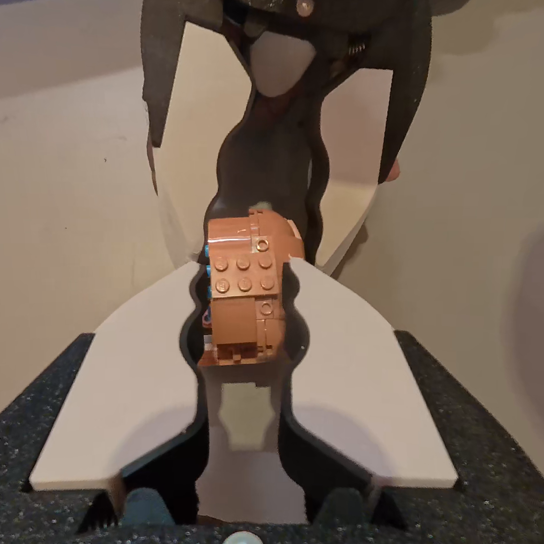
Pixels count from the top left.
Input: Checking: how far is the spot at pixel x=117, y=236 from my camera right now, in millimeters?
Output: 205 millimeters
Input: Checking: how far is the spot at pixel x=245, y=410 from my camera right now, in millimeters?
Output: 192 millimeters
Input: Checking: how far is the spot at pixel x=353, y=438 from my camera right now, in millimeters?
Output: 68 millimeters
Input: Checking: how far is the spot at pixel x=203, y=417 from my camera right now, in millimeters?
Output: 71 millimeters
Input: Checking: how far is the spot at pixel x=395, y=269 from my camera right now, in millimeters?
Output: 224 millimeters
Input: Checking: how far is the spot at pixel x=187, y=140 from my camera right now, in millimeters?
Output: 139 millimeters
